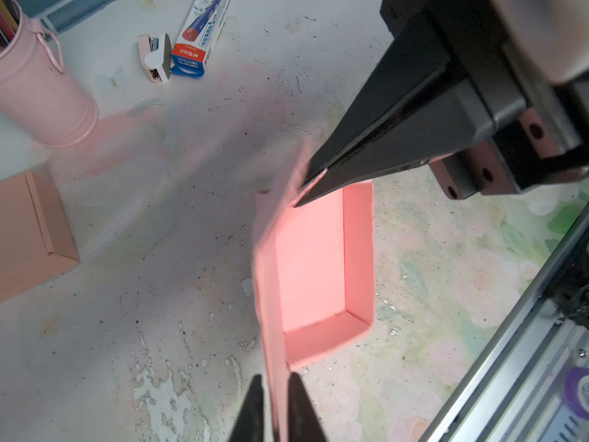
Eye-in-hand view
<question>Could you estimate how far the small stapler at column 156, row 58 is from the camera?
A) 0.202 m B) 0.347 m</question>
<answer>B</answer>
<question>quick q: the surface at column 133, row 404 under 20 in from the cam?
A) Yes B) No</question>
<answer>A</answer>
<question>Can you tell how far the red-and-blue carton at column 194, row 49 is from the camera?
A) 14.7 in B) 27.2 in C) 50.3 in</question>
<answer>A</answer>
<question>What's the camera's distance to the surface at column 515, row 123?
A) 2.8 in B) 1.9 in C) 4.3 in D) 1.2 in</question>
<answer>C</answer>
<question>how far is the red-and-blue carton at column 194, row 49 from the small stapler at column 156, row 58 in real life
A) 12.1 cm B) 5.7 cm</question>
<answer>B</answer>
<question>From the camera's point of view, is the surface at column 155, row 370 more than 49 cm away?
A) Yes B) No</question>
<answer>B</answer>
